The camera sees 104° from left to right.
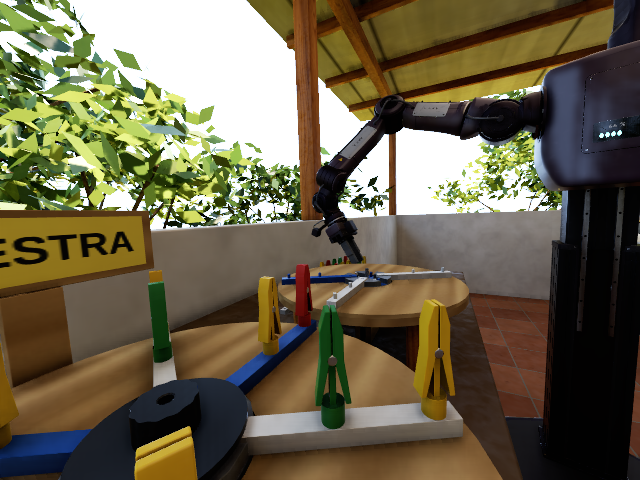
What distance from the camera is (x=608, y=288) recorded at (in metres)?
0.665

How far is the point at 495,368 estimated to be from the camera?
162.8 centimetres

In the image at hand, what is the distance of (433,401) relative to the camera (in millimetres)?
154

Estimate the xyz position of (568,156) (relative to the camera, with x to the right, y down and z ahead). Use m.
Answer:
(0.547, -0.184, 0.553)

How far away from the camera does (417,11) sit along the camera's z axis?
6.497ft

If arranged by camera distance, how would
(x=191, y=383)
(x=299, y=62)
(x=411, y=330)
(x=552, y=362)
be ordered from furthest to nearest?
(x=299, y=62), (x=552, y=362), (x=411, y=330), (x=191, y=383)

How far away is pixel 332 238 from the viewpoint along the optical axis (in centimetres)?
74.7

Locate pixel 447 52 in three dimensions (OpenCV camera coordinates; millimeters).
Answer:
(1197, -1761, 2360)

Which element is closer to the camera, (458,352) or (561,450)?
(458,352)

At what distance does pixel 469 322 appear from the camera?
0.591 meters

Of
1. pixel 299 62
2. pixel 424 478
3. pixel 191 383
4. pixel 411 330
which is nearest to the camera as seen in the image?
pixel 424 478

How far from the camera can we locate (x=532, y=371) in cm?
158.5

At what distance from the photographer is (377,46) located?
237.8cm

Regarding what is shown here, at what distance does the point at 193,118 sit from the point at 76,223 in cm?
216.0

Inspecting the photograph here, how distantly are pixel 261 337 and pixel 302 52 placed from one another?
1.468 metres

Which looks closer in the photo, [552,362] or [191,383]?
[191,383]

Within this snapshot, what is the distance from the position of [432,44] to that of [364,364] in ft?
10.105

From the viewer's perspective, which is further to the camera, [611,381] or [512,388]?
[512,388]

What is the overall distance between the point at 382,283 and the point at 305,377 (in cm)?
32.1

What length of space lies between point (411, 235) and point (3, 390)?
353.4 centimetres

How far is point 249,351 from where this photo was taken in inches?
10.44

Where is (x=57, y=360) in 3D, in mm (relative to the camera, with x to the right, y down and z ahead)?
(-255, 117, 245)

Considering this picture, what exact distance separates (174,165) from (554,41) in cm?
352.9
